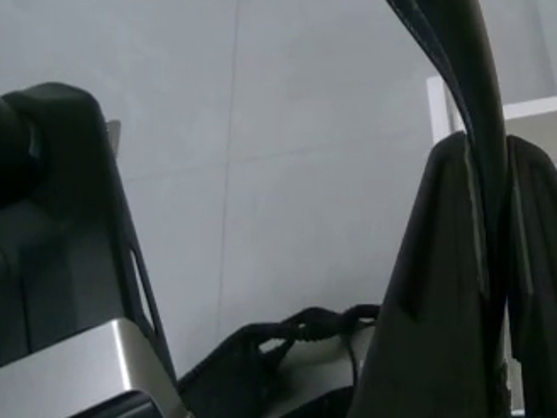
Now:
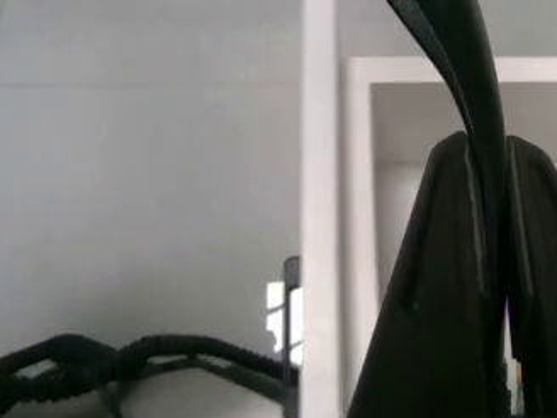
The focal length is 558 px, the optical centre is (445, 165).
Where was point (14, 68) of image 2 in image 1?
[245, 143]
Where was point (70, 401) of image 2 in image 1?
[320, 343]
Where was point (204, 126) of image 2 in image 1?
[370, 164]
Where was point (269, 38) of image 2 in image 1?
[406, 92]
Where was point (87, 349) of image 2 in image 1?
[323, 314]
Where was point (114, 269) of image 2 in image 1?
[326, 270]
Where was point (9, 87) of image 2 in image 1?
[243, 156]
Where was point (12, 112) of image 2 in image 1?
[248, 173]
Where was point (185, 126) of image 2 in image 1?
[358, 166]
